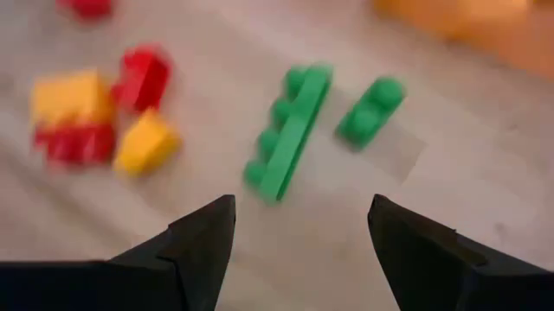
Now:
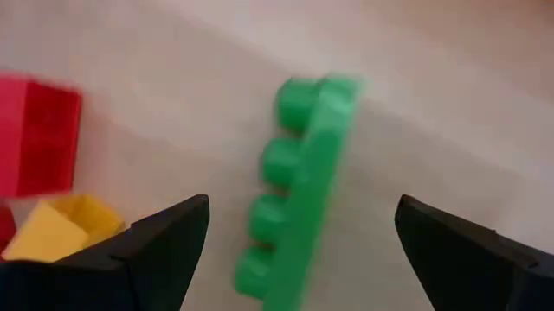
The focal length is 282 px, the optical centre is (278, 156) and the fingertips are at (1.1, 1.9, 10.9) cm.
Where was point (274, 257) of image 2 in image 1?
[270, 159]
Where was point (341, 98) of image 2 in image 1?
[319, 78]
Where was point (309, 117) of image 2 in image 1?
[301, 86]
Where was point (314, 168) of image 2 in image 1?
[300, 111]
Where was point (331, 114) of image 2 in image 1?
[313, 84]
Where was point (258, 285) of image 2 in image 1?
[258, 173]
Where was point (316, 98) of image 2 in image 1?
[306, 77]
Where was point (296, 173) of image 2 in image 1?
[289, 116]
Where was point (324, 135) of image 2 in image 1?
[308, 94]
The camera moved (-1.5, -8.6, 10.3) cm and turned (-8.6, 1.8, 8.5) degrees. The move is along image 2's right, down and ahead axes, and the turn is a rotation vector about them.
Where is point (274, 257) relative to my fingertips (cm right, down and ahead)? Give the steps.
Same point in image 1: (270, 159)
Lens distortion: small
With the camera's turn undone = (270, 159) rotated by (8.6, -1.8, -8.5) degrees = (258, 118)
Shift in y = 118 - 257 = -139 px
Pixels from centre = 118 - 156 = -38 px
Depth = (focal length × move down - pixels from centre × move ahead) / shift = (282 × (-8.6) - (-38) × 10.3) / (-139) = (-2425.2 - (-391.4)) / (-139) = -2033.8 / (-139) = 14.6 cm
Right of the camera = (x - centre x) × depth / focal length = (274 - 278) × 14.6 / 282 = -0.2 cm
Down from the camera = (y - centre y) × depth / focal length = (257 - 156) × 14.6 / 282 = 5.2 cm
Offset = (right, down, depth) - fingertips = (-0.2, 5.2, 14.6) - (1.1, 1.9, 10.9) = (-1.3, 3.3, 3.7) cm
Between the fingers? no
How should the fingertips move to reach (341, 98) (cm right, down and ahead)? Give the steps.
Same point in image 1: (319, 78)
Lens distortion: small
With the camera's turn undone = (319, 78) rotated by (8.6, -1.8, -8.5) degrees = (296, 26)
Shift in y = 26 - 98 = -72 px
Pixels from centre = 26 - 156 = -130 px
Depth = (focal length × move down - pixels from centre × move ahead) / shift = (282 × (-8.6) - (-130) × 10.3) / (-72) = (-2425.2 - (-1339)) / (-72) = -1086.2 / (-72) = 15.1 cm
Right of the camera = (x - centre x) × depth / focal length = (341 - 278) × 15.1 / 282 = 3.4 cm
Down from the camera = (y - centre y) × depth / focal length = (98 - 156) × 15.1 / 282 = -3.1 cm
Offset = (right, down, depth) - fingertips = (3.4, -3.1, 15.1) - (1.1, 1.9, 10.9) = (2.3, -5.0, 4.2) cm
Between the fingers? no
